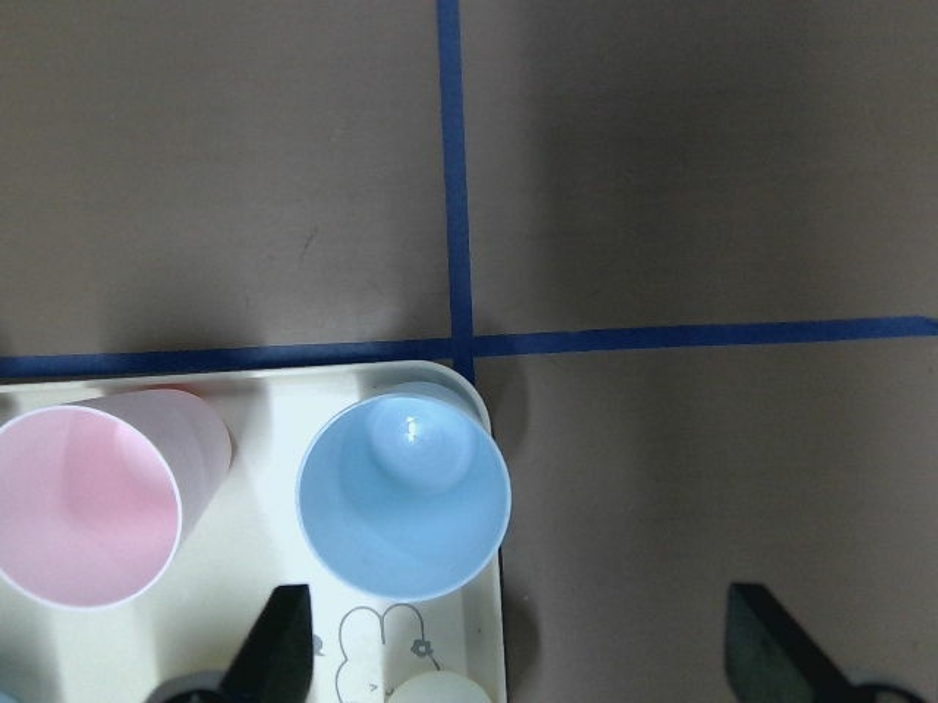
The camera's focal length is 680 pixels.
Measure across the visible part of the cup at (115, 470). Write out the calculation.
Physical size ≈ 7.6 cm
Edges: (115, 396), (115, 604)
Size in pixels = 604 - 396 = 208 px
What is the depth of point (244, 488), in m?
0.33
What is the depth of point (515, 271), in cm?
31.6
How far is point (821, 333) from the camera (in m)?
0.32
